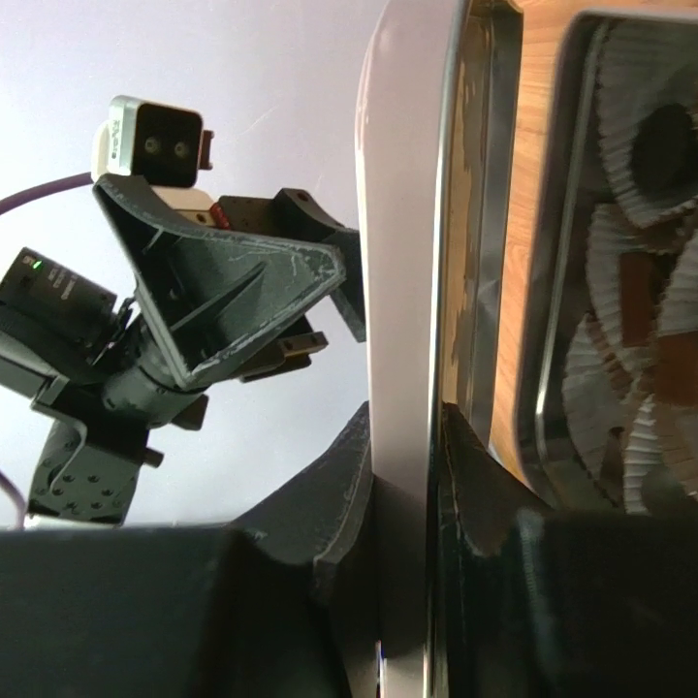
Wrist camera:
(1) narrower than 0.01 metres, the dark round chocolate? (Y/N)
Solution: N
